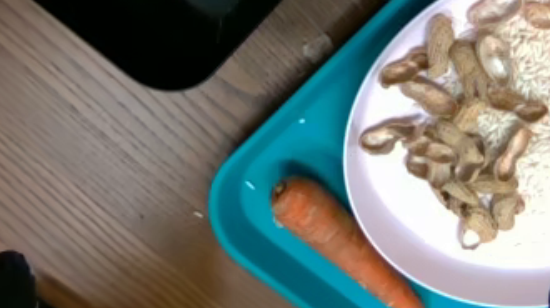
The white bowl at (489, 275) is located 23cm from the end effector's fingertips.
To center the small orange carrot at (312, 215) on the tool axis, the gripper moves 1cm right and 10cm down.
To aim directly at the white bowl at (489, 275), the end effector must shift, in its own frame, down.
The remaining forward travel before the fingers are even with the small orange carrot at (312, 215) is 14cm.
